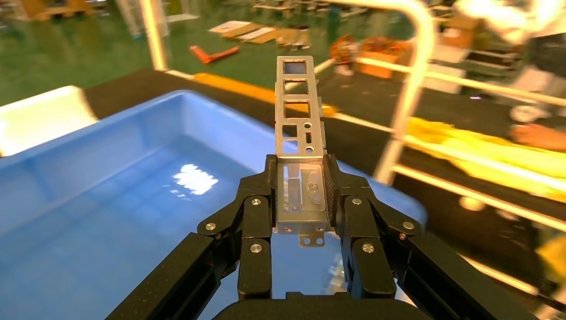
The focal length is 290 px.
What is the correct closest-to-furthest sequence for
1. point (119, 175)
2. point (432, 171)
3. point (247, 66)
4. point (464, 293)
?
point (464, 293) < point (119, 175) < point (432, 171) < point (247, 66)

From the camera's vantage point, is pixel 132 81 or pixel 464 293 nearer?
pixel 464 293

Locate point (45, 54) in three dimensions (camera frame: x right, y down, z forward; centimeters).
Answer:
(-261.4, -120.3, 316.2)

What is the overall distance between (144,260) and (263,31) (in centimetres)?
481.9

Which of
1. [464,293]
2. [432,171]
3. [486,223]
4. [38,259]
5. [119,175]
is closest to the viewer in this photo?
[464,293]

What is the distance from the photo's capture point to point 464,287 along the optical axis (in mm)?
80

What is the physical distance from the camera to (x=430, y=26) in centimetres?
45.0

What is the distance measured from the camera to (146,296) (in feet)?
0.253

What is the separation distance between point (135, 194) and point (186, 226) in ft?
0.249

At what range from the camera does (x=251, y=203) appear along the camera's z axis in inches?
4.67

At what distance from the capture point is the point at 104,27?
395.2cm

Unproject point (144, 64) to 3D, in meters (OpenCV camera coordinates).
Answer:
(-1.630, -1.165, 3.383)

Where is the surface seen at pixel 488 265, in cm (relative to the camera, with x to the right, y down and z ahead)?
(72.6, 35.9, 101.7)

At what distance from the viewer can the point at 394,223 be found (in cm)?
10.7

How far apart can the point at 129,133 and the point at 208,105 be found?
4.17 inches

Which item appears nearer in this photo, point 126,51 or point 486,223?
point 486,223

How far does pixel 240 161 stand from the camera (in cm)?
41.6

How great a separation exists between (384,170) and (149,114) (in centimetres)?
36.6

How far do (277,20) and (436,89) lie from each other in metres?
4.121

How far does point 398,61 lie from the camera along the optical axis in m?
1.476

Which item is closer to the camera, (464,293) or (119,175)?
(464,293)

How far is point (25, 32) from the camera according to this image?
3.444 metres

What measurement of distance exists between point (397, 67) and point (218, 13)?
457.5 cm
